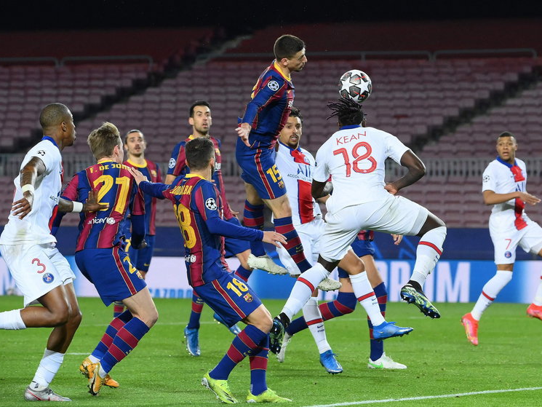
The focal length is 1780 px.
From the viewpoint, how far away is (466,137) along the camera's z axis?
4352 cm

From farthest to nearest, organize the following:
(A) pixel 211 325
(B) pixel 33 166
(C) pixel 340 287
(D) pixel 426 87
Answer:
(D) pixel 426 87, (A) pixel 211 325, (C) pixel 340 287, (B) pixel 33 166

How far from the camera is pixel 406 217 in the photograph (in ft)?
45.0

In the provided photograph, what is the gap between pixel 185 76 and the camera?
166 feet

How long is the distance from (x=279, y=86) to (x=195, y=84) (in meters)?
34.7

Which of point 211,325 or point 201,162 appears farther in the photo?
point 211,325

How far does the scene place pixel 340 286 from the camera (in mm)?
15120

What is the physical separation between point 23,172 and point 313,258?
18.1 ft

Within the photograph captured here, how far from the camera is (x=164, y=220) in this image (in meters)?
40.3

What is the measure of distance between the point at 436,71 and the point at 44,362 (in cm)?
3635

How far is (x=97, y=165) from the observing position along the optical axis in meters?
13.4

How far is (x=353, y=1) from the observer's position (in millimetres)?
49228

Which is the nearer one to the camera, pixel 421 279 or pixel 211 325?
pixel 421 279

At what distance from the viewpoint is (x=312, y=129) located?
1756 inches

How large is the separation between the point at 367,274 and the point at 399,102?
29742mm

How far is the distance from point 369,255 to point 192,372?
7.94ft

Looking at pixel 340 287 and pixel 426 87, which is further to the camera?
pixel 426 87

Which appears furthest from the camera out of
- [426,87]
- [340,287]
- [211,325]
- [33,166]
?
[426,87]

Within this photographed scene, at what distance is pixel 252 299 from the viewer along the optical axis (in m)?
12.0

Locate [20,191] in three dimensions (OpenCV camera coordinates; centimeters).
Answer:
(-171, -8, 1218)

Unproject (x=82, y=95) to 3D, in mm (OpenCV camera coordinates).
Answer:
(-5267, -3030, 49699)

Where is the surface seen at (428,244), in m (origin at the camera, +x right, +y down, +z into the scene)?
(1.23, 0.32, 13.97)

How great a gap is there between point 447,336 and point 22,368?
740 cm
